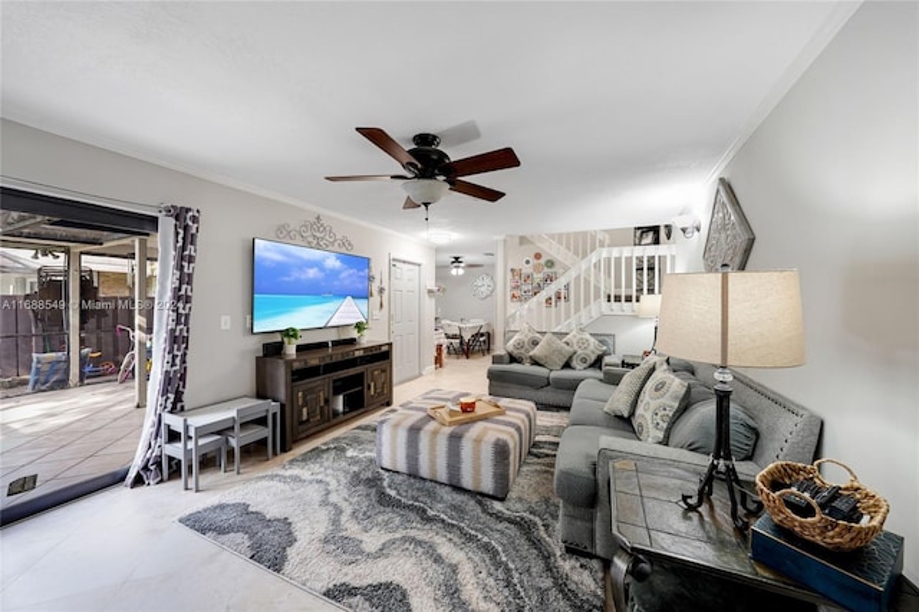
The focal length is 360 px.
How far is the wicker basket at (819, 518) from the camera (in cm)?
82.2
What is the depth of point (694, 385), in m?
2.119
